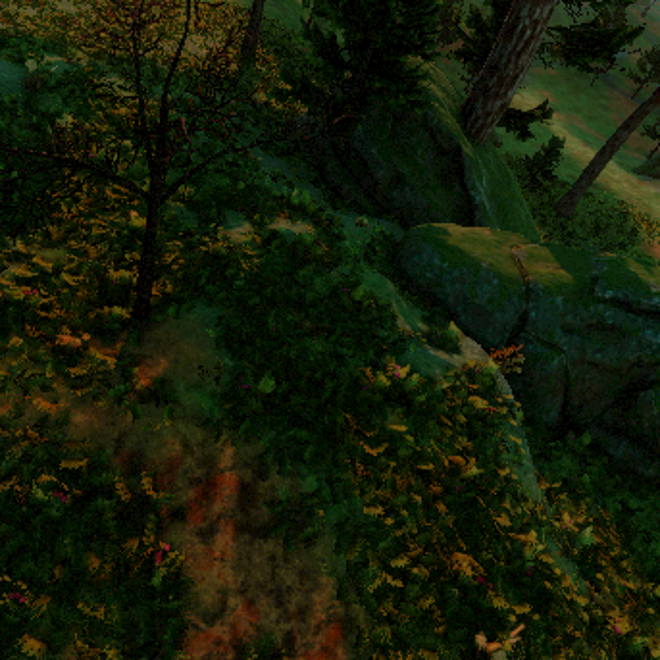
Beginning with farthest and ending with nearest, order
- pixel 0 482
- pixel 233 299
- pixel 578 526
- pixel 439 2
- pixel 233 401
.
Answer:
pixel 439 2
pixel 578 526
pixel 233 299
pixel 233 401
pixel 0 482

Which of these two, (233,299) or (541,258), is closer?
(233,299)

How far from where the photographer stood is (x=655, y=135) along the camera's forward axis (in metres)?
46.3

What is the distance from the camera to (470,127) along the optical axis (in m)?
22.2

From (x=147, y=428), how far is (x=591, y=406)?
1073 centimetres

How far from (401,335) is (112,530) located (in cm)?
655

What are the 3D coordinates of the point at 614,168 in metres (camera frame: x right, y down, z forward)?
(19.11, -11.05, 40.68)

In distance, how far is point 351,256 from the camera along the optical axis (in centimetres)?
1321

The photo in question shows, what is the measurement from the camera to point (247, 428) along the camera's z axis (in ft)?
27.6

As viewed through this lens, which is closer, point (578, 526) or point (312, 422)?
point (312, 422)

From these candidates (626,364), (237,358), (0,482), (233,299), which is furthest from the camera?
(626,364)

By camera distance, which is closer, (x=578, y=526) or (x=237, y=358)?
(x=237, y=358)

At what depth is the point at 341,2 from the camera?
52.5 feet

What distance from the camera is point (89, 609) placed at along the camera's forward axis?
21.7 feet

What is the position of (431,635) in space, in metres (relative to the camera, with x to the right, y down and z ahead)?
(1.20, 3.55, 8.10)

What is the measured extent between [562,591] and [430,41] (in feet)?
44.6

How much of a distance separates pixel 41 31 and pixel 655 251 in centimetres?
2960

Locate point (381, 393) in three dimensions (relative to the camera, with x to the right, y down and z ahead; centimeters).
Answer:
(79, 90, 984)

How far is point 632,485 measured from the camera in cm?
1378

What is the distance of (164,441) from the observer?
7.71 m

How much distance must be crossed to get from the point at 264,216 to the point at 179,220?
2.16 metres

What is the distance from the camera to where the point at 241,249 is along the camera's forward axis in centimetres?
1125

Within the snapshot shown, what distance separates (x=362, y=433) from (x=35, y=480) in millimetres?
4303
